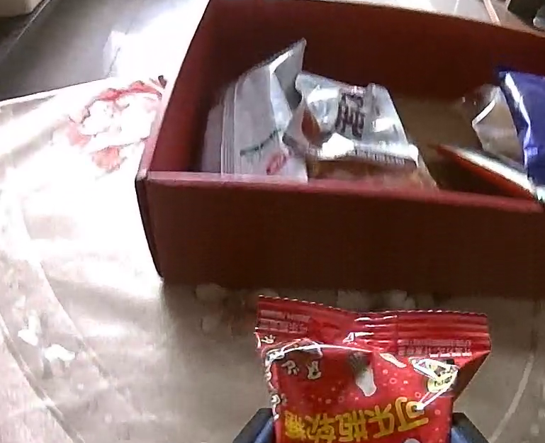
Can you tell if the spot at pixel (228, 18) is closer to the camera than the spot at pixel (439, 270)? Answer yes or no.
no
Is the spot at pixel (355, 93) further away from the camera than the spot at pixel (426, 318)? Answer yes or no.
yes
Depth of the spot at pixel (53, 242) from the viewer, in centimeters? Number only.
26.2
